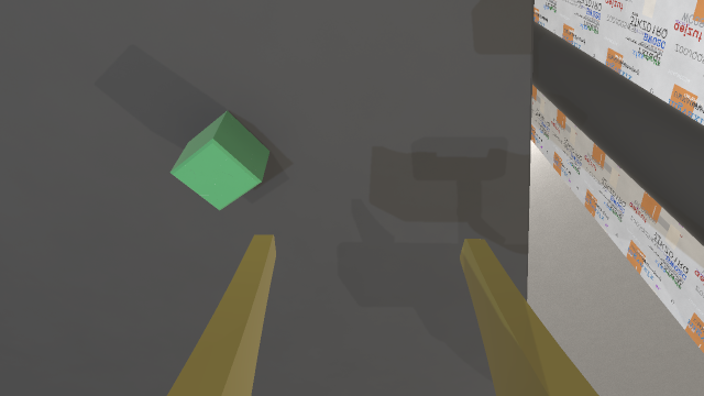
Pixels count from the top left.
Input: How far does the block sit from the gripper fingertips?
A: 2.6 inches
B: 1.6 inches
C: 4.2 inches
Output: C
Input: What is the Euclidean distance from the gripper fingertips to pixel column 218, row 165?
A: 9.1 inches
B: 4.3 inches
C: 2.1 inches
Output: B
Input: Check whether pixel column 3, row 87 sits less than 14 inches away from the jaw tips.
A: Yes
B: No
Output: A
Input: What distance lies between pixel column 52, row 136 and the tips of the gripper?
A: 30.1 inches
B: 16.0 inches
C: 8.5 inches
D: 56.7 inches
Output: C
